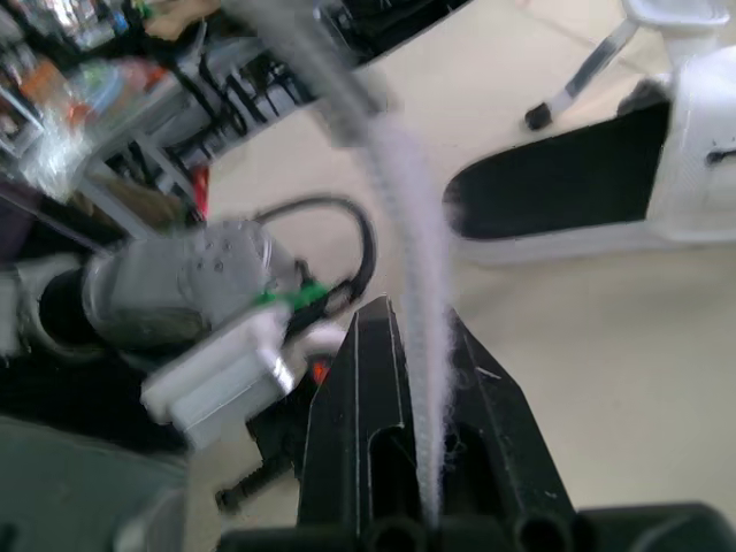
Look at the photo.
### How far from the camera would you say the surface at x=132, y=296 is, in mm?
262 mm.

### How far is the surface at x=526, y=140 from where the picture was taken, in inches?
14 in.

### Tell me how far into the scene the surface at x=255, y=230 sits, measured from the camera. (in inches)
10 in.

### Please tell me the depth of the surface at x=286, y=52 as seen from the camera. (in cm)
8 cm.

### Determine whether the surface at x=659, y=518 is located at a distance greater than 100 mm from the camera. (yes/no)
No.

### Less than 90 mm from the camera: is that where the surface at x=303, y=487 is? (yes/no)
Yes.

